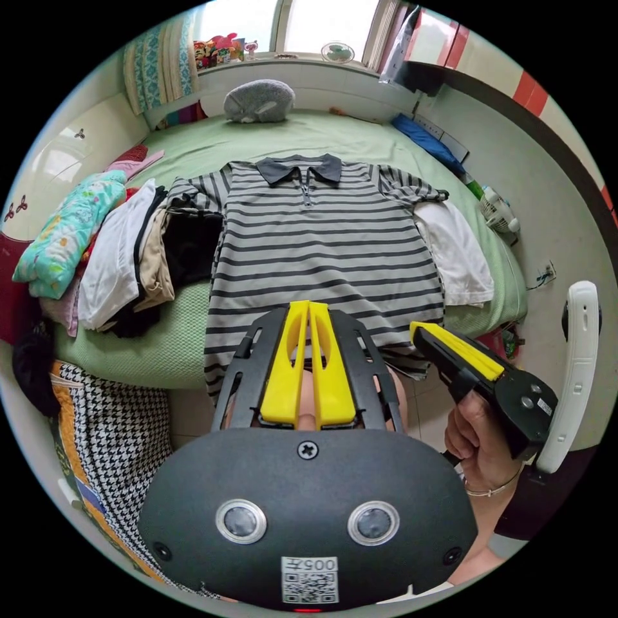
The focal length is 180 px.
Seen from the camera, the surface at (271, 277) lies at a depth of 36.4 cm.
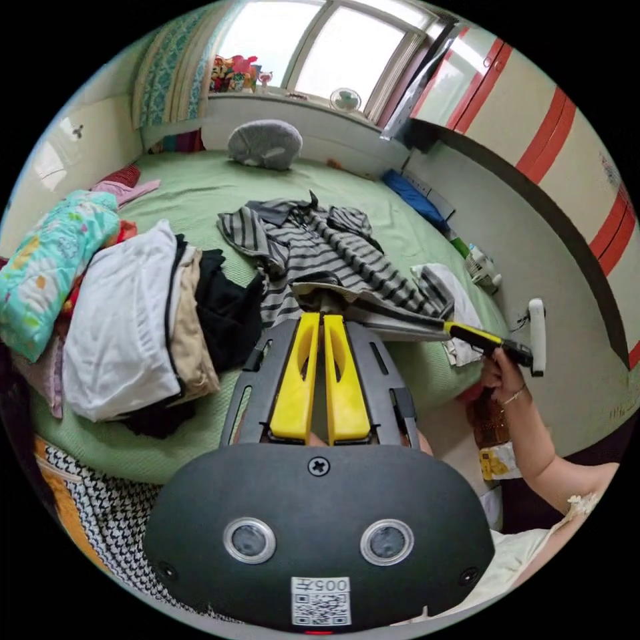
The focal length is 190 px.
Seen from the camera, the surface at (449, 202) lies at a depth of 111.3 cm.
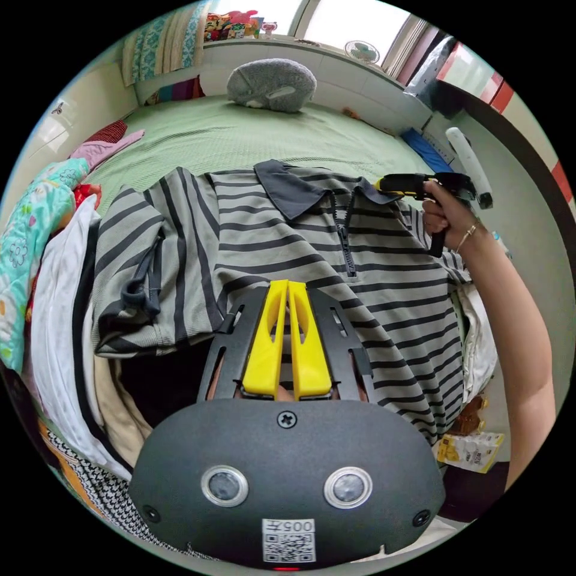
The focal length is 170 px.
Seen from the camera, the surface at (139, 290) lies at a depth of 10.9 cm.
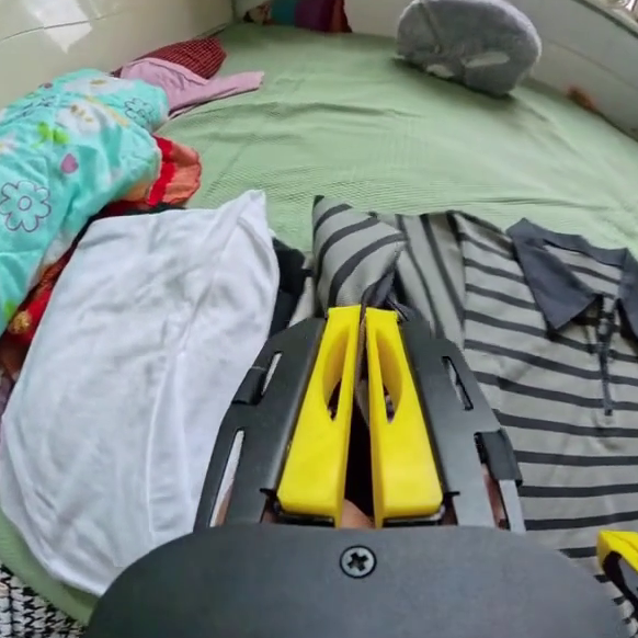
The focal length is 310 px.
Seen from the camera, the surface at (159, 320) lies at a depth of 21.2 cm.
